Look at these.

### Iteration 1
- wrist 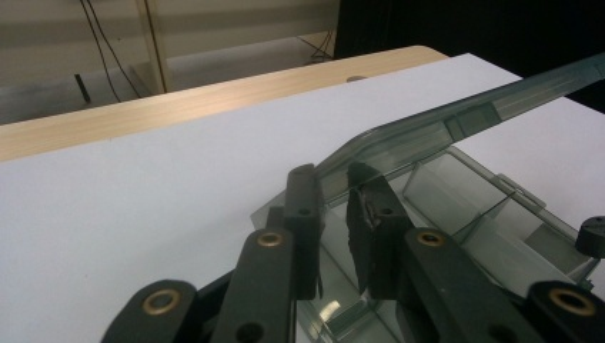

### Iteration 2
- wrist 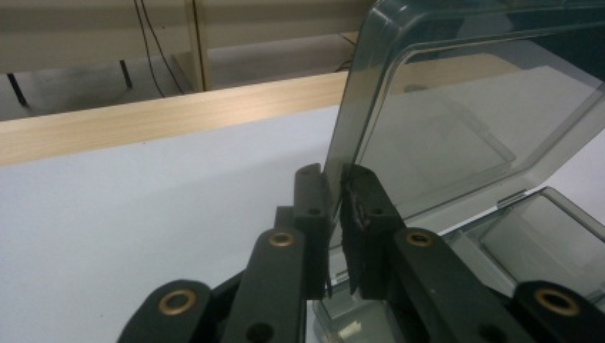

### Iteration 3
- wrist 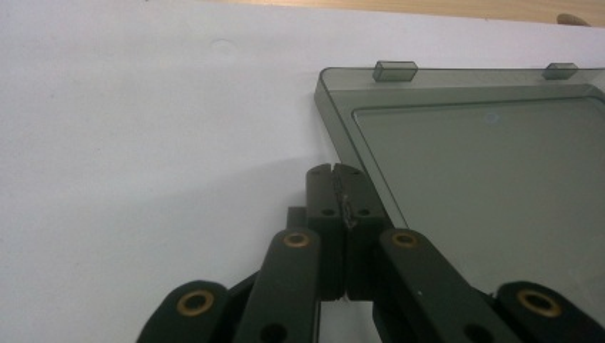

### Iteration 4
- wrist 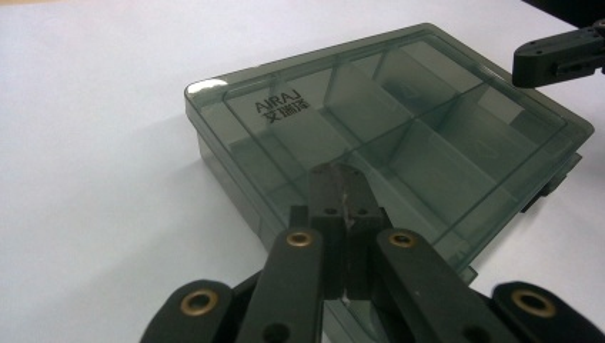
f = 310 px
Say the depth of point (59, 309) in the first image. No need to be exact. 186 mm
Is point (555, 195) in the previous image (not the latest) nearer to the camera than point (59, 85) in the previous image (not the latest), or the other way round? Point (59, 85) in the previous image (not the latest)
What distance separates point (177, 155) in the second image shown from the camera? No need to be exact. 266 mm
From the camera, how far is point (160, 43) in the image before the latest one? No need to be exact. 127 mm
